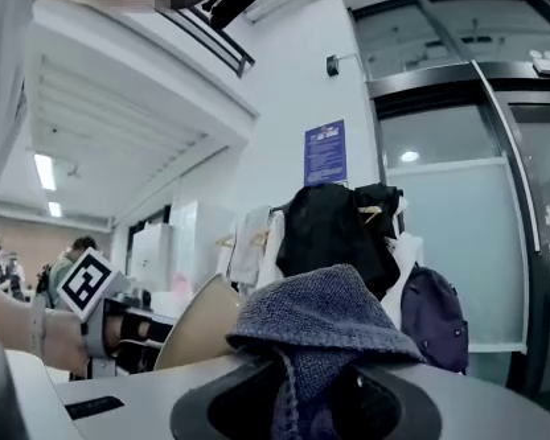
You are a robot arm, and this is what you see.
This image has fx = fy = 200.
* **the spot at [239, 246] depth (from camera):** 109.4 centimetres
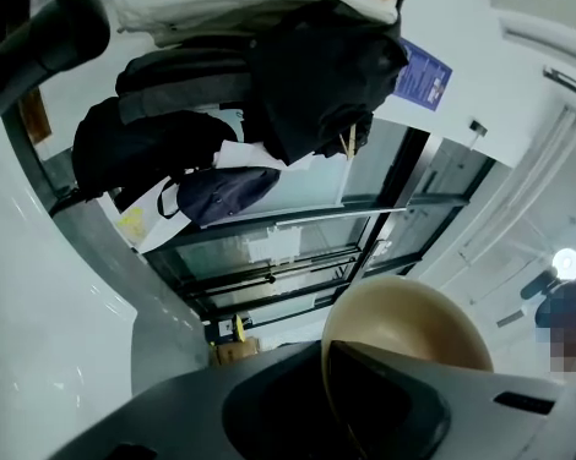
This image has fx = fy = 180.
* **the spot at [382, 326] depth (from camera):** 11.6 centimetres
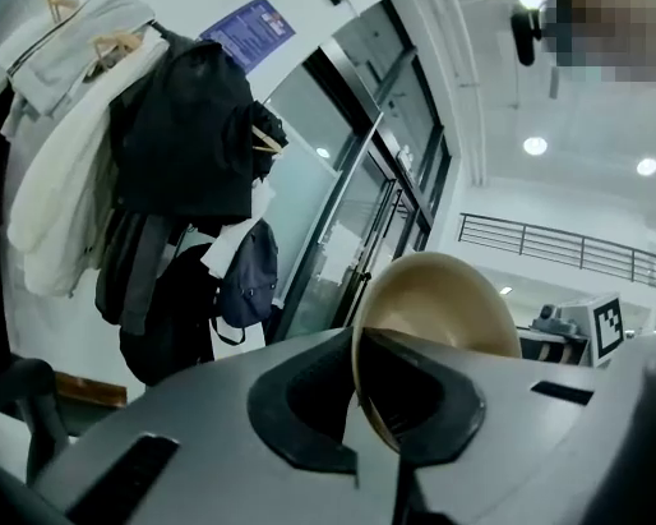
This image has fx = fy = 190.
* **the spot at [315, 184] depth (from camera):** 149.7 centimetres
